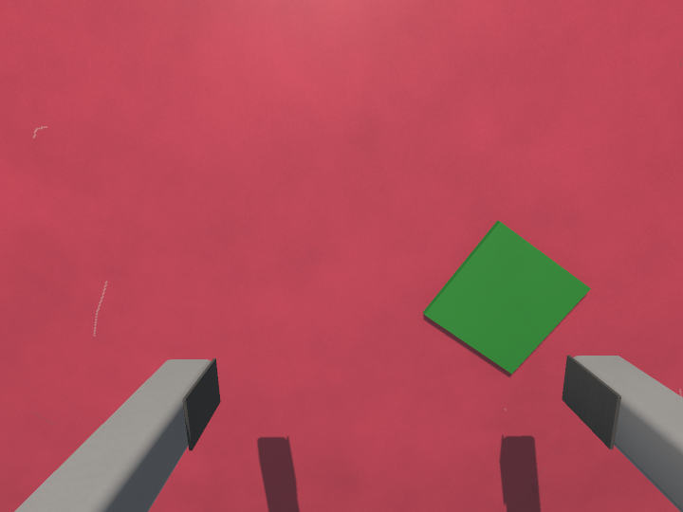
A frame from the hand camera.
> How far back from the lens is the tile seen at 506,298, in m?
0.148 m from the camera.
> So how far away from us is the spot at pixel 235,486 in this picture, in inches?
Depth: 7.0 in.
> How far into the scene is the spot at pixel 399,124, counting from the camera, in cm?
13.6 cm, roughly.
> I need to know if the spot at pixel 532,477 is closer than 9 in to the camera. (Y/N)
Y.
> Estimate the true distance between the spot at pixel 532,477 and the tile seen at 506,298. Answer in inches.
Estimated: 3.8 in.
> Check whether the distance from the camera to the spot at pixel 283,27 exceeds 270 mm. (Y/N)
N.
